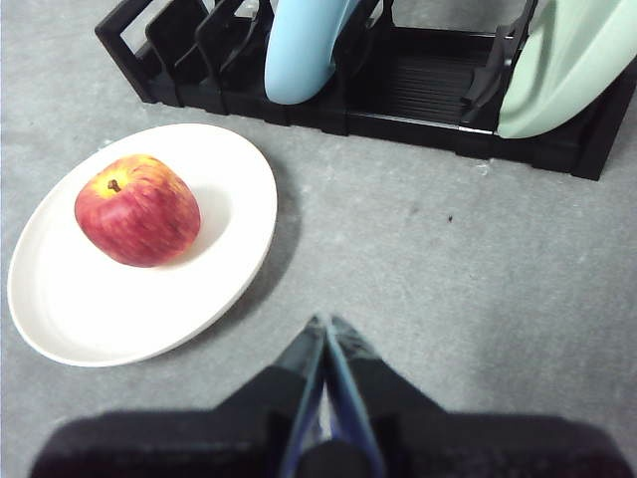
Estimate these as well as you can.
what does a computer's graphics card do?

it handles the work of drawing images and video so they can be shown on the screen.

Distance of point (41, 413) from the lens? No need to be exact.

28 cm

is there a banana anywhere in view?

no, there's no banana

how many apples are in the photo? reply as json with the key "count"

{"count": 1}

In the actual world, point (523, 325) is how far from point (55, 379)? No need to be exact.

29 cm

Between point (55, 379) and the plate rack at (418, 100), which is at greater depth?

the plate rack at (418, 100)

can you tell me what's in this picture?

a red and yellow apple sits on a white plate on a grey surface, with a black rack holding a light blue item and a pale green item behind it, and a dark gripper at the bottom edge.

